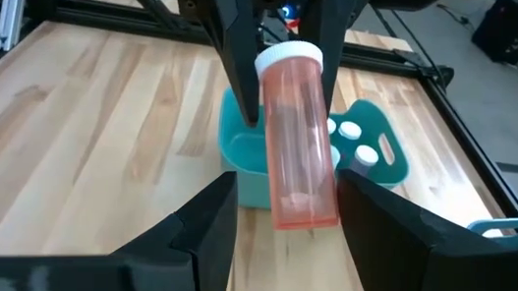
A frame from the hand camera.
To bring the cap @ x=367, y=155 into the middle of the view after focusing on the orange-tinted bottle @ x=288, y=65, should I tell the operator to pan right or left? Right.
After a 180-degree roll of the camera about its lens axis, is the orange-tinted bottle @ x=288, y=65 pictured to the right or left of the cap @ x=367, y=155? Right.
